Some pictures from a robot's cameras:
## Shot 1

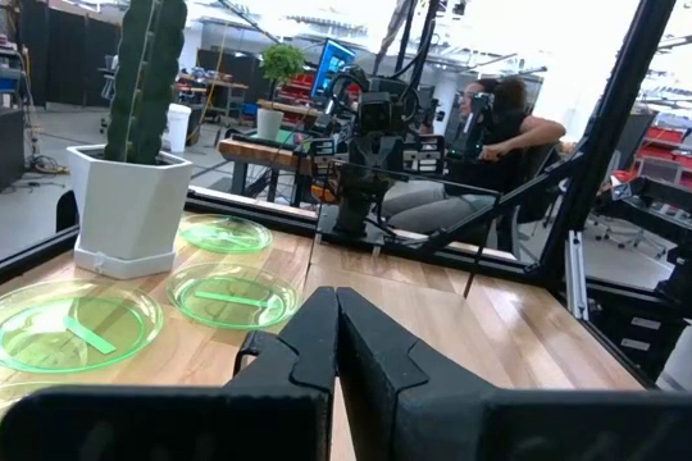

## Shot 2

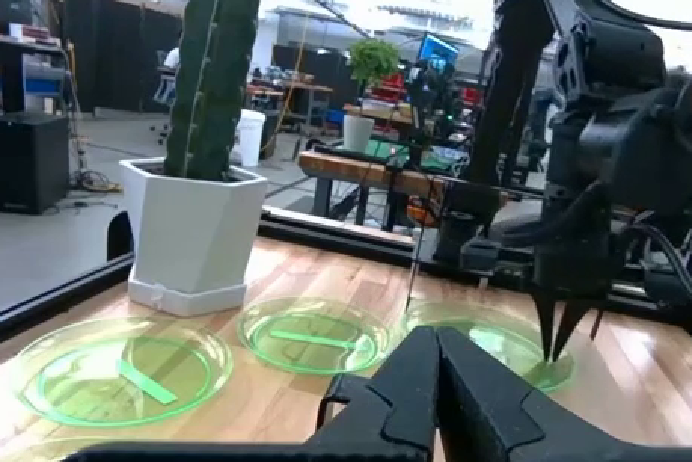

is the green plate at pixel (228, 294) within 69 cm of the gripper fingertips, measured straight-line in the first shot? yep
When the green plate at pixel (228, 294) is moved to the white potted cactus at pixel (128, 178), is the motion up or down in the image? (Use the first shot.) up
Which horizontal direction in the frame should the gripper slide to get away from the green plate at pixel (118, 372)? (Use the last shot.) right
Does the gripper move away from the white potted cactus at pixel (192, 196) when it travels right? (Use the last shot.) yep
